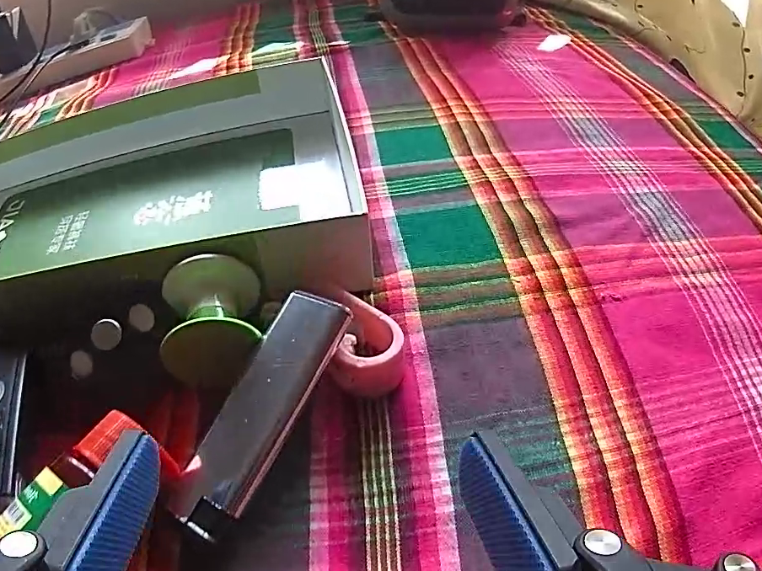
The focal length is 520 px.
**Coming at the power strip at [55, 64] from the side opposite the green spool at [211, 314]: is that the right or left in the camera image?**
Left

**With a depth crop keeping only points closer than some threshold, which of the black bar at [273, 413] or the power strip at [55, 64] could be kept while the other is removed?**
The black bar

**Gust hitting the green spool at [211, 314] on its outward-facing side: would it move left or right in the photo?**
Right

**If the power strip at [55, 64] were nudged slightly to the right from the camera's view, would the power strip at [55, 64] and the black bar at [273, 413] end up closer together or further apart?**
Closer together

